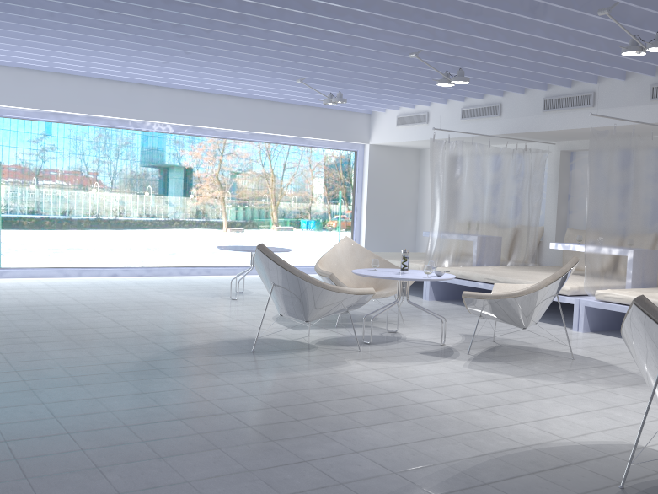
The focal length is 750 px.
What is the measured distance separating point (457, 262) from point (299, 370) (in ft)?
14.6

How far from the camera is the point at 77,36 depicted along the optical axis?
706 cm

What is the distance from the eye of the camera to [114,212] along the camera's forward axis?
36.9 ft

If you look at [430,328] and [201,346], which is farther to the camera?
[430,328]

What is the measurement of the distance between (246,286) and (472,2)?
5155 millimetres

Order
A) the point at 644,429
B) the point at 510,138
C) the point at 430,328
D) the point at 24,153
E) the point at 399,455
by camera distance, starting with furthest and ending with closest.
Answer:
the point at 24,153, the point at 510,138, the point at 430,328, the point at 644,429, the point at 399,455

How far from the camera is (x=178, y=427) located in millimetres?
3456

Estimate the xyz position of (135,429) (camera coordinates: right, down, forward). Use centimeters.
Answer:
(-87, 82, 341)

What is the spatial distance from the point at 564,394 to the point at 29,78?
7.22 meters

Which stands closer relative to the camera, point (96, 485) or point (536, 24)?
point (96, 485)

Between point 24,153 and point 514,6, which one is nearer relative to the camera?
point 514,6

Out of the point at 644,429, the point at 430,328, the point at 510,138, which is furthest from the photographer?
the point at 510,138

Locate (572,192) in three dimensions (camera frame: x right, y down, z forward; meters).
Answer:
(3.16, -0.70, 9.54)

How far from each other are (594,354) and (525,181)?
400 cm

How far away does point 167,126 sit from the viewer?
389 inches

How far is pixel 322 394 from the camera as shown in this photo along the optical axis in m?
4.14

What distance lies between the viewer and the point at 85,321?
20.4ft

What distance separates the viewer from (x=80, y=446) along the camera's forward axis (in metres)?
3.16

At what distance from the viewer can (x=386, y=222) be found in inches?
459

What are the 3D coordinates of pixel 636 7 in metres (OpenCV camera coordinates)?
(2.04, -1.59, 4.86)

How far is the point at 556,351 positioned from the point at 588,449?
2423 mm

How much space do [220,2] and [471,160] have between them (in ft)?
13.8

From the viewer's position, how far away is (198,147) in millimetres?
11857
